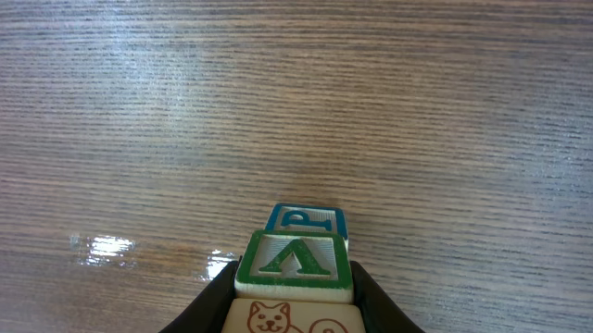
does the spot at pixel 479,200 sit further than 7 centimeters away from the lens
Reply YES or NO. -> YES.
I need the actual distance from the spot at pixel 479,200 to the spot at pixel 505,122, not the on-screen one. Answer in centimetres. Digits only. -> 3.2
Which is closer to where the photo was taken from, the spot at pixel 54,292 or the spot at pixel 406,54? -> spot at pixel 406,54
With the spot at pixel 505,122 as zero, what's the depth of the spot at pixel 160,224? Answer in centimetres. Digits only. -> 2.7
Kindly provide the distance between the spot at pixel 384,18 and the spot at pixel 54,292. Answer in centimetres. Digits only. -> 20.8
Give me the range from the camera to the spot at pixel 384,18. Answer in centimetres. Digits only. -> 11.1
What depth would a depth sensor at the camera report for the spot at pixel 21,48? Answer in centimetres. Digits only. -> 12.9
